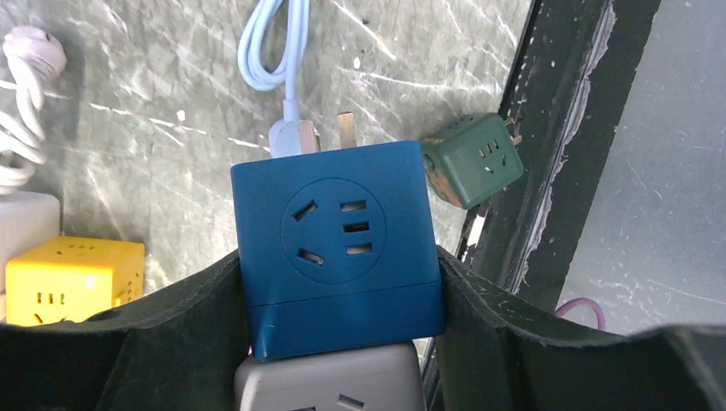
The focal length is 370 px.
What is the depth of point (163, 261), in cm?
29.9
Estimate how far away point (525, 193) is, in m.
0.350
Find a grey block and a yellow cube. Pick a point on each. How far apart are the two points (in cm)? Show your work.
Grey block: pixel (330, 381), depth ≈ 10.3 cm
Yellow cube: pixel (72, 271), depth ≈ 23.1 cm
Gap across the image ≈ 17.4 cm
Depth gap = 23.1 − 10.3 = 12.8 cm
Straight-line distance = √(gap across the image² + depth gap²) = √(17.4² + 12.8²) = 21.6 cm
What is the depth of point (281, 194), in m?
0.108
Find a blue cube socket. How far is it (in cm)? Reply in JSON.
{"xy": [338, 249], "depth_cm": 10.7}
